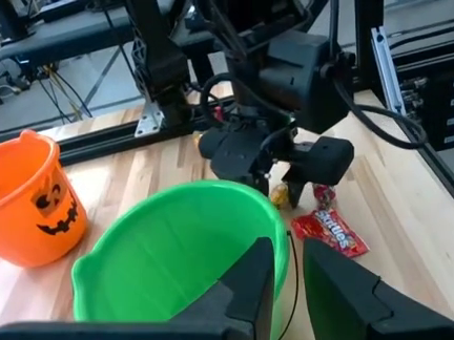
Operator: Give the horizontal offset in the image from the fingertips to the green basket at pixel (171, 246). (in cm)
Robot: The side offset from the fingertips to the green basket at pixel (171, 246) works out to 9.6 centimetres to the left.
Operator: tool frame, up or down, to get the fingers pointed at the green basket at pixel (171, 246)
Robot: To aim directly at the green basket at pixel (171, 246), the end effector must shift, in its own frame, down.
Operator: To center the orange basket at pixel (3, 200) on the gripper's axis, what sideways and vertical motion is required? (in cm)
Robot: Aligning the claw with the orange basket at pixel (3, 200) in the gripper's own frame takes 28.8 centimetres to the left and 7.9 centimetres down.
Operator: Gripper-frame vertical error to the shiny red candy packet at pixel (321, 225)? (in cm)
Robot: The up/down offset of the shiny red candy packet at pixel (321, 225) from the tool axis, in the end effector's frame, is 11.7 centimetres down.
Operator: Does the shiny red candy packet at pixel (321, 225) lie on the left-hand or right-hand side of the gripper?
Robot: To center on the shiny red candy packet at pixel (321, 225), the arm must translate right.
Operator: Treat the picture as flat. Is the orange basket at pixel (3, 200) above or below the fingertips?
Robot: In the picture, the orange basket at pixel (3, 200) is above the fingertips.
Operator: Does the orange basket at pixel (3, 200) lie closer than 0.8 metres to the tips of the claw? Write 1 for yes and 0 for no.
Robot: 1
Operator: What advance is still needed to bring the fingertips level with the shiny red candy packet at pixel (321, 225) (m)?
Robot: The remaining forward travel before the fingers are even with the shiny red candy packet at pixel (321, 225) is 0.265 metres.
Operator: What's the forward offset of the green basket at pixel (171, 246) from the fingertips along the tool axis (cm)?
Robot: Only counting the approach direction, the green basket at pixel (171, 246) is forward of the fingertip plane by 20.5 centimetres.
